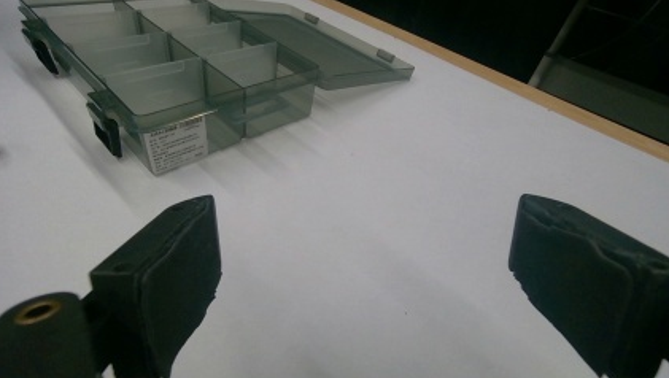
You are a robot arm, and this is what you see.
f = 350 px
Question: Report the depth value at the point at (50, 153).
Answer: Approx. 201 millimeters.

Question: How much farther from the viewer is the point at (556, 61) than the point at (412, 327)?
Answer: Approx. 1231 millimeters.

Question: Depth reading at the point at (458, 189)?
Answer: Approx. 242 millimeters.

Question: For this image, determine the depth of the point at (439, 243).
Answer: Approx. 202 millimeters.

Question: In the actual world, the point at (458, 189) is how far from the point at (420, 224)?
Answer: Approx. 51 millimeters.

